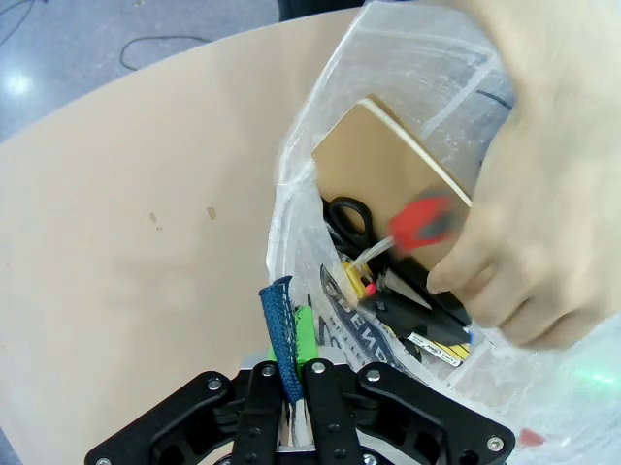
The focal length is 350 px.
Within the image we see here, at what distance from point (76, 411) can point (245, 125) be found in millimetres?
360

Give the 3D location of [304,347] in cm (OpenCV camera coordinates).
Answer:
(-0.5, 3.5, 12.3)

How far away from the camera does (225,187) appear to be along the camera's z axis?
0.339m

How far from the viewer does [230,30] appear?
1291mm

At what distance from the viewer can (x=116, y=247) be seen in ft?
1.022

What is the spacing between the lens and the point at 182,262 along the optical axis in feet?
1.063

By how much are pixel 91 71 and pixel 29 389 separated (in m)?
1.434

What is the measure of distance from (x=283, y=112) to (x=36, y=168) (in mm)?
291

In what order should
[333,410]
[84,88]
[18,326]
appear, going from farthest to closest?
[84,88], [18,326], [333,410]

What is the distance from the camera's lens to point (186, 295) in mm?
322

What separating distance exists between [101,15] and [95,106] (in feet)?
4.910

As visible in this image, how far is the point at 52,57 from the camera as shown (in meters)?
1.108

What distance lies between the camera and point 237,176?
0.343 meters

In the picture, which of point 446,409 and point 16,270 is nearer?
point 446,409

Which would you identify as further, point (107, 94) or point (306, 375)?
point (107, 94)

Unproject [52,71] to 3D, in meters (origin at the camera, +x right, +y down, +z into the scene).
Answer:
(-1.194, -0.809, 1.107)

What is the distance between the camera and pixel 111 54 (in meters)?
1.170

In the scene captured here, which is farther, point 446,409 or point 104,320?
point 104,320

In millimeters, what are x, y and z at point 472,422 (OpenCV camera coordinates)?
(42, 47, 81)

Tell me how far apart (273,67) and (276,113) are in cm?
6.2

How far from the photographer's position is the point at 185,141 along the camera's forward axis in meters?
0.335

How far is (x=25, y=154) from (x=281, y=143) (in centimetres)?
30.5

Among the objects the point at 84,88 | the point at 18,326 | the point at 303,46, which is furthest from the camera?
the point at 84,88
